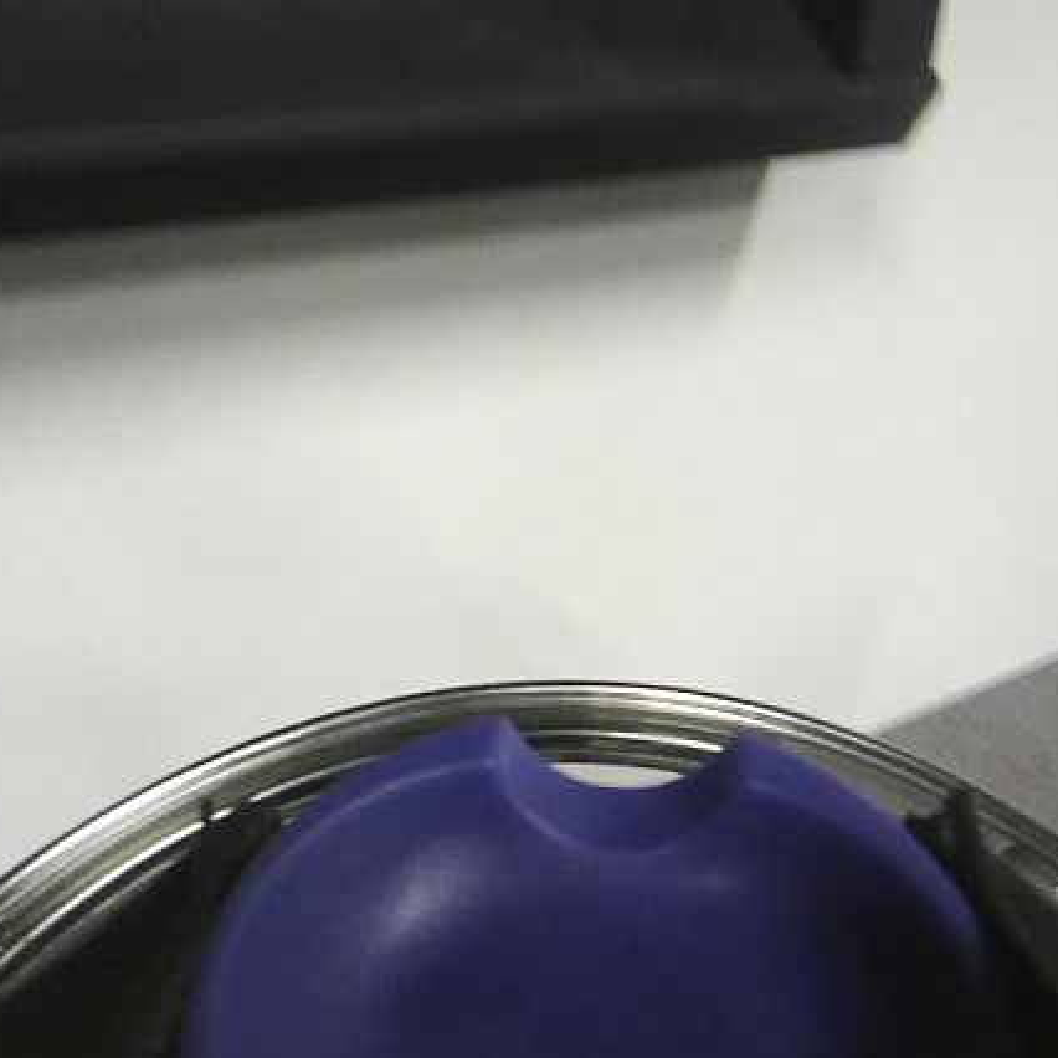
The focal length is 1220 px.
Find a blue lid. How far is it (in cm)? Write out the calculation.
Location: (495, 974)
Opposite edges: (207, 956), (989, 956)
Apparent size = 989 - 207 = 782 px
True size: about 5.1 cm
Depth = focal length * true size / apparent size = 1220 * 5.1 / 782 = 8.0 cm
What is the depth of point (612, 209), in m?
0.41
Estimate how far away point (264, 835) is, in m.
0.09
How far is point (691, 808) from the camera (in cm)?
9.1
